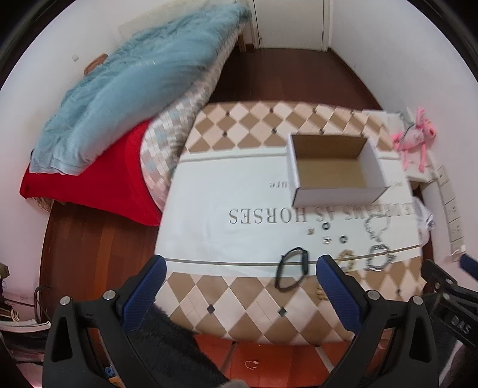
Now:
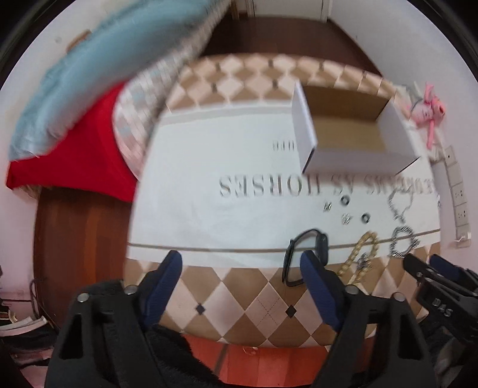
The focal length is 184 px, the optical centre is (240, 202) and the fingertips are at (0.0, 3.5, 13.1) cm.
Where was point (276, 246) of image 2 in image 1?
[270, 261]
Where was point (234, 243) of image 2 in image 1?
[239, 258]
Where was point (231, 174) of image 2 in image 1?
[238, 208]
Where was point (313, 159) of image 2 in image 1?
[298, 196]
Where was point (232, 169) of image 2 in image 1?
[239, 203]
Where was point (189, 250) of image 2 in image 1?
[204, 263]
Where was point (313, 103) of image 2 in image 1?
[300, 150]
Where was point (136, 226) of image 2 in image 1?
[161, 244]
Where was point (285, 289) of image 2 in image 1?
[277, 294]
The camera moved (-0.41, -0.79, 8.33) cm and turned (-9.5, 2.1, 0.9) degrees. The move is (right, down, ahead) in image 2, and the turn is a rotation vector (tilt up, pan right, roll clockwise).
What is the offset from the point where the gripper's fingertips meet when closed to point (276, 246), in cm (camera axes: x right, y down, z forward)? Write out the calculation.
In image 1: (270, 261)
Lens distortion: too large to triangulate
Depth by eye ≈ 22.5 cm
Right of the camera ≈ 4.6 cm
Down from the camera ≈ 5.5 cm
Offset = (right, down, depth) - fingertips = (4.6, 5.5, 22.5) - (0.0, 3.5, 13.1) = (4.6, 2.0, 9.4) cm
Between the fingers? no
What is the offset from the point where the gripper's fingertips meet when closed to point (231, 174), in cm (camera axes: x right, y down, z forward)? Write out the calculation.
In image 1: (238, 208)
Lens distortion: small
Without the rotation = (238, 208) rotated by (9.5, -2.1, -0.9) degrees = (231, 177)
Disparity in y = 177 - 174 = 3 px, too small to triangulate
Depth by eye ≈ 26.0 cm
Right of the camera = (x - centre x) * depth / focal length = (231 - 240) * 26.0 / 184 = -1.3 cm
Down from the camera = (y - centre y) * depth / focal length = (174 - 202) * 26.0 / 184 = -4.0 cm
Offset = (right, down, depth) - fingertips = (-1.3, -4.0, 26.0) - (0.0, 3.5, 13.1) = (-1.3, -7.5, 12.9) cm
Between the fingers? no
